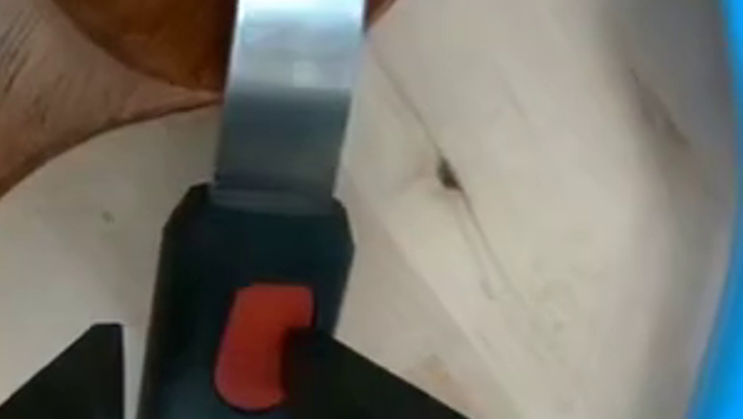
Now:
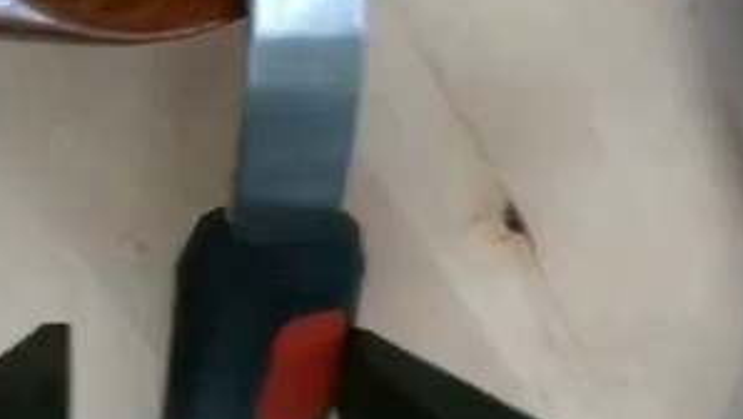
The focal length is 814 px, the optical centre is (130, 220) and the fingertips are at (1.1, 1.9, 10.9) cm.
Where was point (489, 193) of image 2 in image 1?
[425, 153]
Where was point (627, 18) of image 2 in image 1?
out of view
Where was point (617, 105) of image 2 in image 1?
[532, 67]
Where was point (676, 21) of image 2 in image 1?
out of view
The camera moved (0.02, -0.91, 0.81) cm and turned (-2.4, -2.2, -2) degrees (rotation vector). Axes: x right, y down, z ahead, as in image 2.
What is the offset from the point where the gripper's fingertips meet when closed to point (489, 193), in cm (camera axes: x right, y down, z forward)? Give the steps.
In image 1: (425, 153)
Lens distortion: small
Corrected for the turn = (425, 153) rotated by (2.4, 2.2, 2) degrees = (465, 128)
Disparity in y = 128 − 193 = -65 px
Pixels from centre = 128 − 220 = -92 px
Depth = (focal length × move down − pixels from centre × move ahead) ÷ disparity = (814 × (-0.91) − (-92) × 0.81) ÷ (-65) = (-740.74 − (-74.52)) ÷ (-65) = -666.22 ÷ (-65) = 10.2 cm
Right of the camera = (x − centre x) × depth ÷ focal length = (489 − 130) × 10.2 ÷ 814 = 4.5 cm
Down from the camera = (y − centre y) × depth ÷ focal length = (193 − 220) × 10.2 ÷ 814 = -0.3 cm
From the fingertips = (right, down, depth) − fingertips = (4.5, -0.3, 10.2) − (1.1, 1.9, 10.9) = (3.4, -2.2, -0.7) cm
Would closing now pinch that exact spot? no
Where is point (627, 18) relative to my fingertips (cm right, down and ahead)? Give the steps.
In image 1: out of view, so can't triangulate
Depth ≈ 9.4 cm
Right of the camera = (x − centre x) × depth ÷ focal length = (627 − 130) × 9.4 ÷ 814 = 5.7 cm
Down from the camera = (y − centre y) × depth ÷ focal length = (18 − 220) × 9.4 ÷ 814 = -2.3 cm
From the fingertips = (right, down, depth) − fingertips = (5.7, -2.3, 9.4) − (1.1, 1.9, 10.9) = (4.6, -4.2, -1.5) cm
Would closing now pinch that exact spot? no
